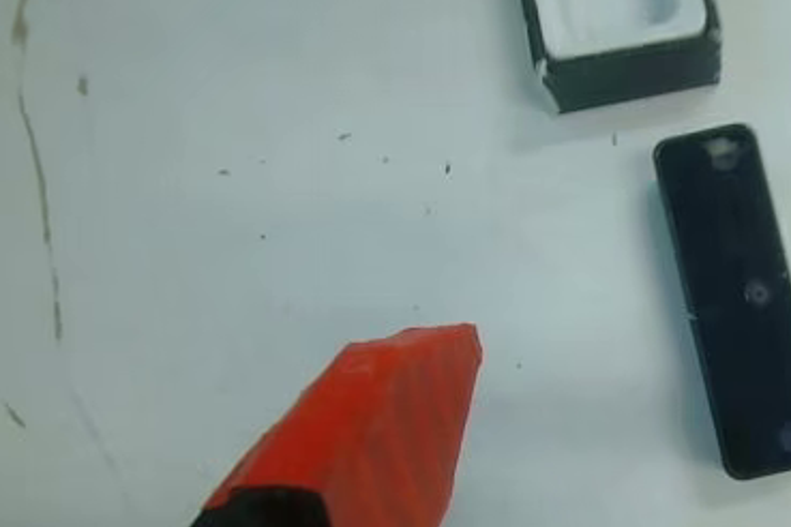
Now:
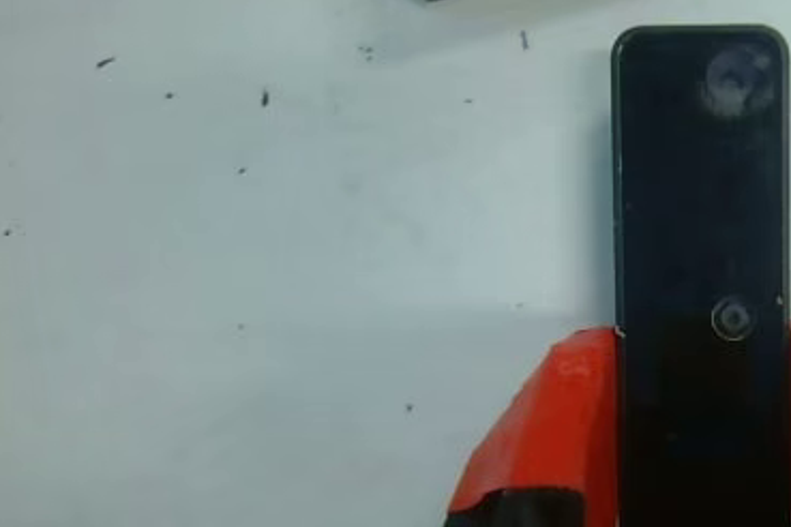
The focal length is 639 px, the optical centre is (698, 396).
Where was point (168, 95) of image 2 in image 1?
[383, 160]
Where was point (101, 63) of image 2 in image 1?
[342, 137]
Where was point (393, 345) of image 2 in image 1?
[513, 326]
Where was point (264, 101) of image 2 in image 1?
[447, 171]
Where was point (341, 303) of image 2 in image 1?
[483, 296]
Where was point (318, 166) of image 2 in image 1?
[477, 211]
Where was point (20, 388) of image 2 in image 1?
[261, 340]
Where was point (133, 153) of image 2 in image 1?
[360, 196]
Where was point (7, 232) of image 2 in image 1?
[267, 239]
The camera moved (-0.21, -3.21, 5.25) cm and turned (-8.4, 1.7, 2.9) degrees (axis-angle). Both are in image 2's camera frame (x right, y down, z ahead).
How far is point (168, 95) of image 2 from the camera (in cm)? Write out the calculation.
Same point in image 1: (383, 160)
Lens distortion: too large to triangulate
Estimated depth ≈ 11.0 cm
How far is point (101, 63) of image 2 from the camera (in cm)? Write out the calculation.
Same point in image 1: (342, 137)
Lens distortion: too large to triangulate
Estimated depth ≈ 11.0 cm
